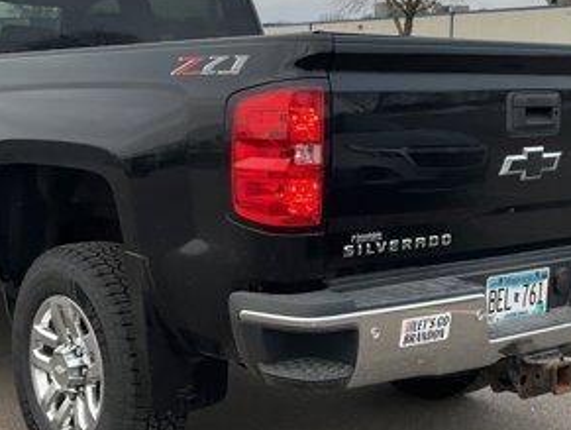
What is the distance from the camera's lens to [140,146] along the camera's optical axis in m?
3.24

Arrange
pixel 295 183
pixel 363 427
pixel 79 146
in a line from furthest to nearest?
pixel 363 427 → pixel 79 146 → pixel 295 183

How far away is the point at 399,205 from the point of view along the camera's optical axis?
10.4ft

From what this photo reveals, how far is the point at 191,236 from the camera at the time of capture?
3.12 metres

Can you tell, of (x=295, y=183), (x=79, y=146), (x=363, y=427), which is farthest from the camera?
(x=363, y=427)

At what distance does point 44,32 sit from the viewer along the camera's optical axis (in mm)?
4754

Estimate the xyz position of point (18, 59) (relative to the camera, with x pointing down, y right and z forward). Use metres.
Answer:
(-0.58, -1.00, 3.88)

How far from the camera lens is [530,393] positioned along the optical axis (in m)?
3.69

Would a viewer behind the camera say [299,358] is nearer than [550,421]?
Yes

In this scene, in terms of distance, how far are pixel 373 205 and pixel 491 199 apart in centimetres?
51

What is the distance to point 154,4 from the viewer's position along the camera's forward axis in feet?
16.9

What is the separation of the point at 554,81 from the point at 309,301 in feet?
4.20

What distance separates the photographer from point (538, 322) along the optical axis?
3436mm

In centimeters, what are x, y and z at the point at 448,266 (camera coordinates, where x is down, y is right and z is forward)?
(16, 52, 336)

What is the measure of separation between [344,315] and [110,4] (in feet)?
8.72

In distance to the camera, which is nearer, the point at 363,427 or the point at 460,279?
the point at 460,279

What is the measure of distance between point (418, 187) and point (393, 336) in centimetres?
50

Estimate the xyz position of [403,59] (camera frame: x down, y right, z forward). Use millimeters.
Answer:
(-465, 351, 3170)

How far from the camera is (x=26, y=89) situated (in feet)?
12.4

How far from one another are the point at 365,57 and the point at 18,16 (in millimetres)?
2204

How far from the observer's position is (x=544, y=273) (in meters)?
3.54

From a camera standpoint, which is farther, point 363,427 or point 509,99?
point 363,427

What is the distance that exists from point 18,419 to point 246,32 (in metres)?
2.35
